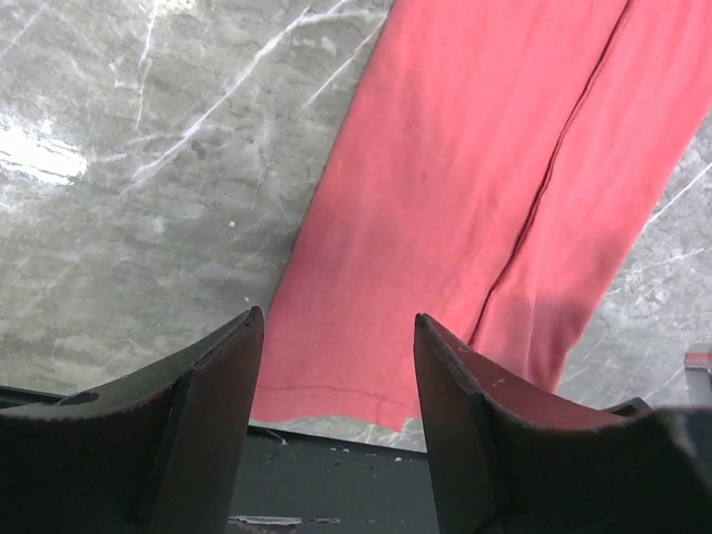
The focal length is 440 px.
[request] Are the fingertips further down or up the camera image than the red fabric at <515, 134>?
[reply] down
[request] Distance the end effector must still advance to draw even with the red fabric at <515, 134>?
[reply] about 155mm
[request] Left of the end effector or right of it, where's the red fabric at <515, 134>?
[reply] right
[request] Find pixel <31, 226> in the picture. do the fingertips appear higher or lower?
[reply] lower
